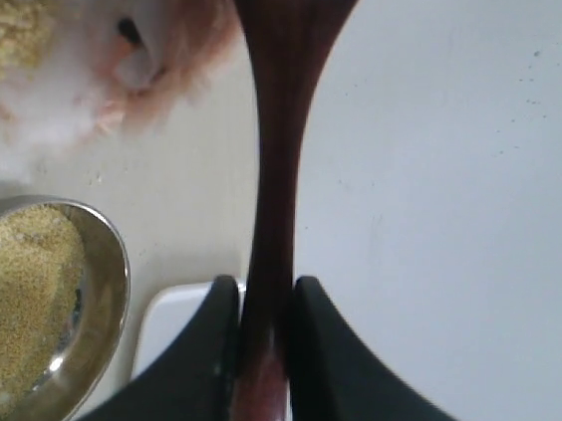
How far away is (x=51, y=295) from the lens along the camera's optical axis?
0.988ft

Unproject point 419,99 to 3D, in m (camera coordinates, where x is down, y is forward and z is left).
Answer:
(-0.108, 0.475, -0.134)

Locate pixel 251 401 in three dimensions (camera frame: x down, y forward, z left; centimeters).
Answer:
(4.0, 10.5, 0.6)

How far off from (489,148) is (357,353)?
427 millimetres

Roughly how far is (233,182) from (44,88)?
0.869ft

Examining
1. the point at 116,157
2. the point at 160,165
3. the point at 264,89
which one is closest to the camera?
the point at 264,89

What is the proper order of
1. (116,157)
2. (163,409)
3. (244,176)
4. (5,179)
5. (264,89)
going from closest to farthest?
(163,409), (264,89), (5,179), (116,157), (244,176)

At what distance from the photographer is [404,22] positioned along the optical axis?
0.455 m

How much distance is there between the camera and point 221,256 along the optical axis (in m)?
0.555

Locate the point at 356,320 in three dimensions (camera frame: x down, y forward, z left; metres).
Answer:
(0.134, 0.609, -0.091)

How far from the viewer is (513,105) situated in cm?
43.9

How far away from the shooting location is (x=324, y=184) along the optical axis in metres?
0.559

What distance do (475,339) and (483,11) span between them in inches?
13.11

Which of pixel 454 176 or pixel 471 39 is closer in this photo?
pixel 471 39

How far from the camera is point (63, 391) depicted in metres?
0.311

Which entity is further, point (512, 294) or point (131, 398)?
point (512, 294)

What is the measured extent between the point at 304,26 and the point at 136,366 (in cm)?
40.6

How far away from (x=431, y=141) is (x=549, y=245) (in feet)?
0.468

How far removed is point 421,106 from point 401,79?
0.034 metres

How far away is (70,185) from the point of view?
1.136 feet

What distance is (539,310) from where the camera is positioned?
0.496m

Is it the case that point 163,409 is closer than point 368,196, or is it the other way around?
point 163,409

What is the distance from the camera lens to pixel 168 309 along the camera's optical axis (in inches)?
18.78
